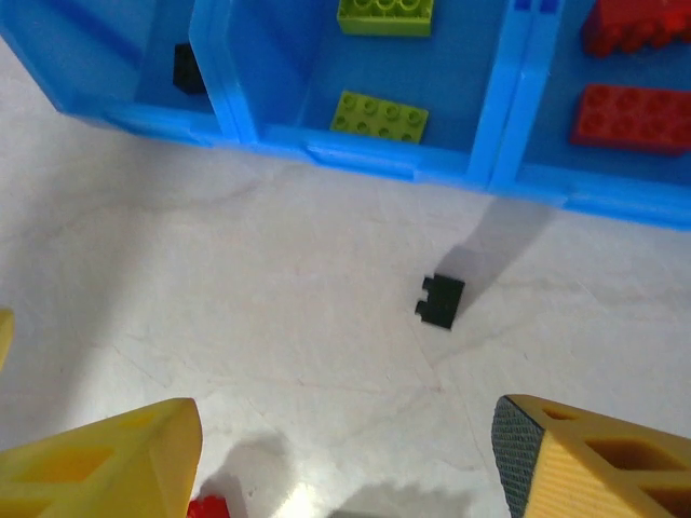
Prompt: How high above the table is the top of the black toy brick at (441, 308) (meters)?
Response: about 0.032 metres

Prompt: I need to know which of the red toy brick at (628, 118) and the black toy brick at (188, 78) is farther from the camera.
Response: the black toy brick

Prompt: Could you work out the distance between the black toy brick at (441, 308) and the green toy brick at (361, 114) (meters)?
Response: about 0.145 metres

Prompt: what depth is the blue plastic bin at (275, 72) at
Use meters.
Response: about 0.271 metres

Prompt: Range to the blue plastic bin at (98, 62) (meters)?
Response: about 0.319 metres

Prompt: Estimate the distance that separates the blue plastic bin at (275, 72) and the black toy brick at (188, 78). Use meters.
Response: about 0.095 metres

